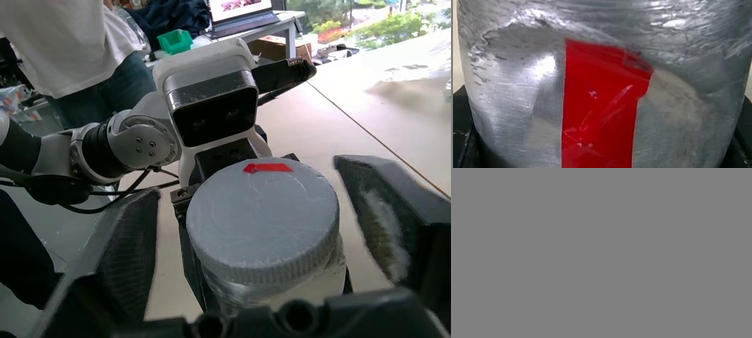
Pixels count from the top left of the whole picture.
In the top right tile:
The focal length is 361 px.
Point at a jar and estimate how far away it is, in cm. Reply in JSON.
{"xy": [603, 140], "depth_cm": 5.6}
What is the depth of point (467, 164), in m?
0.062
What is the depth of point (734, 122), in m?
0.063
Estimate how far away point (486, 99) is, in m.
0.061
